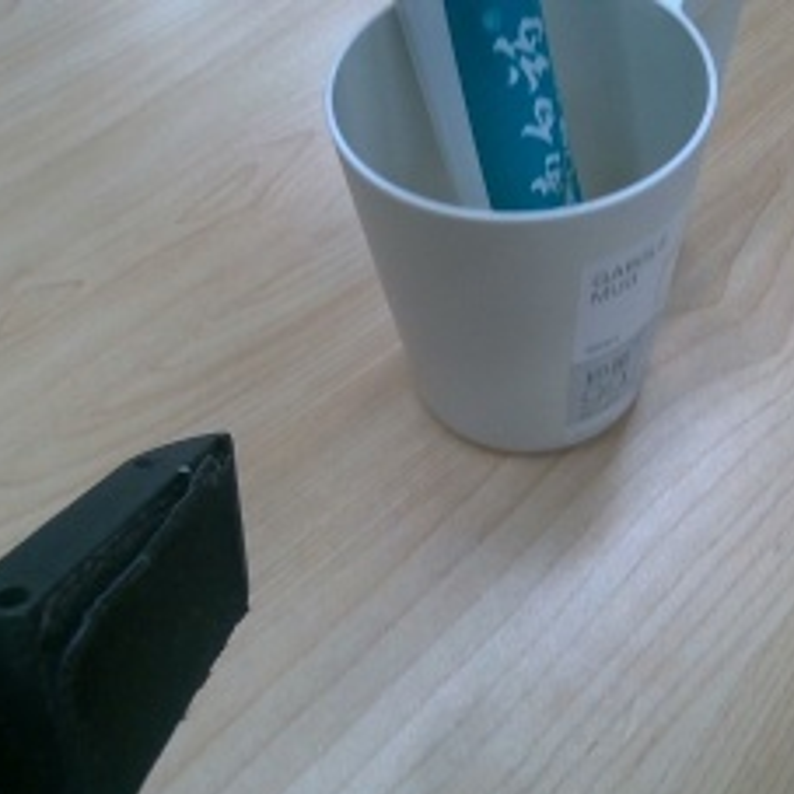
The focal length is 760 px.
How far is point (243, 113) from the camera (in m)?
0.29
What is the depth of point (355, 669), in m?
0.19
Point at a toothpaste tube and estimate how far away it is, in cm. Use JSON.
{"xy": [477, 40], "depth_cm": 14.0}
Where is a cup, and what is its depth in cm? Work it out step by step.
Location: (522, 292)
Endpoints: (362, 225), (680, 225)
Apparent size = 680 - 362 = 318 px
Actual size: about 6.2 cm
Distance = focal length * actual size / apparent size = 760 * 6.2 / 318 = 14.8 cm
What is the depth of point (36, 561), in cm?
6.3
